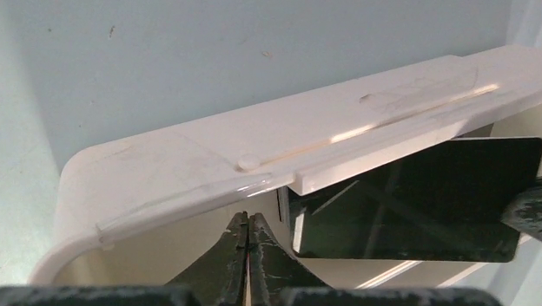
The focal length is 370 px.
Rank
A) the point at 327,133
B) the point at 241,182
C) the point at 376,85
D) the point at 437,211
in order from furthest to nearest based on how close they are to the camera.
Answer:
the point at 376,85 → the point at 437,211 → the point at 327,133 → the point at 241,182

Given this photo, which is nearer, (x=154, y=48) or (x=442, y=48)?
(x=154, y=48)

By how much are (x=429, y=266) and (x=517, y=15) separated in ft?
0.502

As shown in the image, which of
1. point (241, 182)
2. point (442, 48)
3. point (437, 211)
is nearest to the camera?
point (241, 182)

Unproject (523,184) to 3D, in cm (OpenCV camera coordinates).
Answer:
(9.0, 1.1, 13.7)

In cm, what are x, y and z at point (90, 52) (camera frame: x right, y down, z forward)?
(-5.7, -3.2, 11.7)

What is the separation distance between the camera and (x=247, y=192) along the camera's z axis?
9.6cm

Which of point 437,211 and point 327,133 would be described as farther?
point 437,211

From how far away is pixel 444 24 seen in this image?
0.643 ft

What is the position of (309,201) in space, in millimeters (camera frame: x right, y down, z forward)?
(15, 20, 150)

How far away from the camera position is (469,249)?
0.150 meters

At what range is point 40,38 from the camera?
109mm

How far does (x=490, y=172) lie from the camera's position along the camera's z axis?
13.7 cm

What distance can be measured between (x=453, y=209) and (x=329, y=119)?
0.060 m

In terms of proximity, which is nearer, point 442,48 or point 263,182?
point 263,182

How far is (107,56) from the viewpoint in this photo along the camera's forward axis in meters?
0.120

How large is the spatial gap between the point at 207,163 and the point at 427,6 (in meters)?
0.140

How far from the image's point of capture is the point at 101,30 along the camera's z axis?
0.382 feet

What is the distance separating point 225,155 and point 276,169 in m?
0.019

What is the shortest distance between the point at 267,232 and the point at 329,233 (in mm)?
45

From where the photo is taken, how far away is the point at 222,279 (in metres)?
0.080

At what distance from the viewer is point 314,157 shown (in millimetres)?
109

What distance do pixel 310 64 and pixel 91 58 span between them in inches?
3.42
